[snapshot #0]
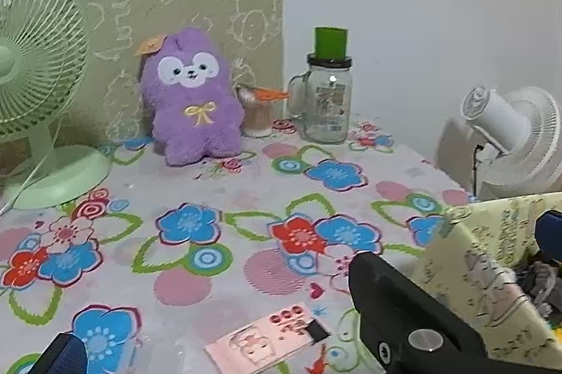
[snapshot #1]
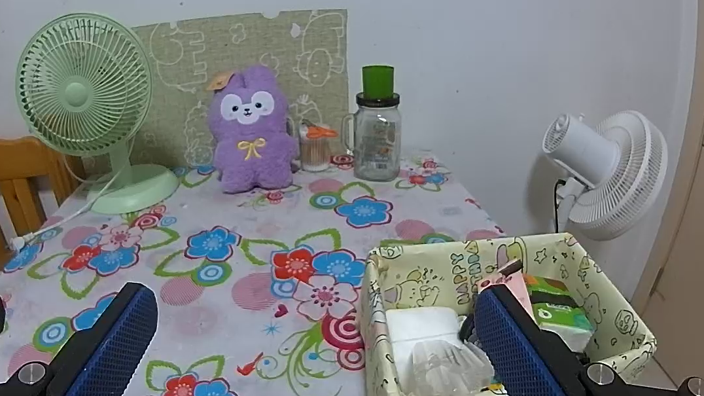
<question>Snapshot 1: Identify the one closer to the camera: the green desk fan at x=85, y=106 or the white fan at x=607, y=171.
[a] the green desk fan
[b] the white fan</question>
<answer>a</answer>
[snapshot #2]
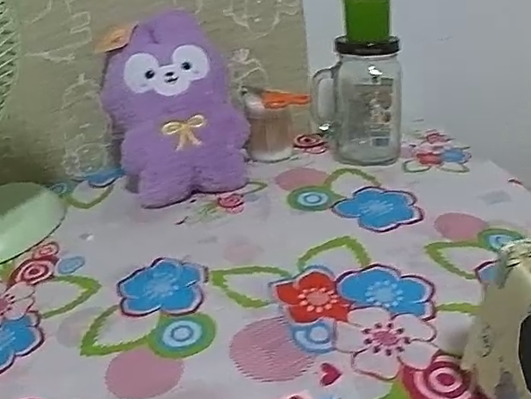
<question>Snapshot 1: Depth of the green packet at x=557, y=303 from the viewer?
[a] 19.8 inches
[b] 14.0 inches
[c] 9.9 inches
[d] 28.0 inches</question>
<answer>c</answer>
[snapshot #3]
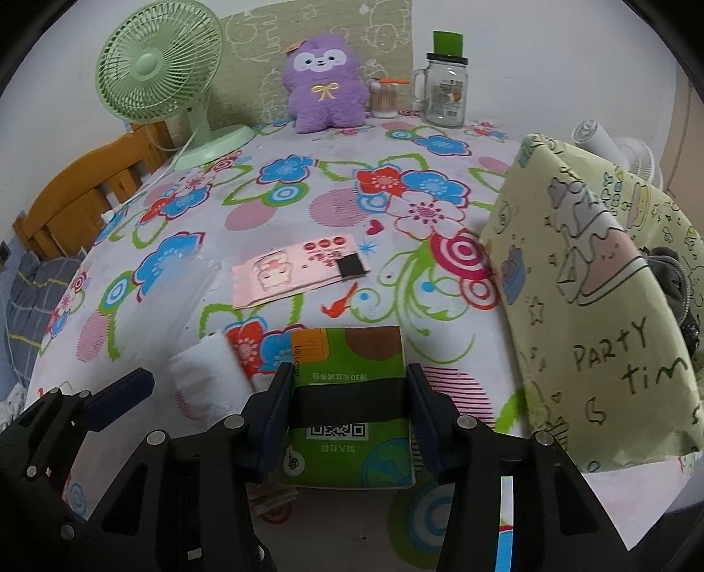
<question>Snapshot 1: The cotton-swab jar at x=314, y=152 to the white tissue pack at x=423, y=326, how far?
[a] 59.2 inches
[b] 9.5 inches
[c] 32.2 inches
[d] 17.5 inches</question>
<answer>d</answer>
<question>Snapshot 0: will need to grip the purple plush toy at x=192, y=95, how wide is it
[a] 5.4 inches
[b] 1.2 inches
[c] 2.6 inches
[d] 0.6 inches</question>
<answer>a</answer>
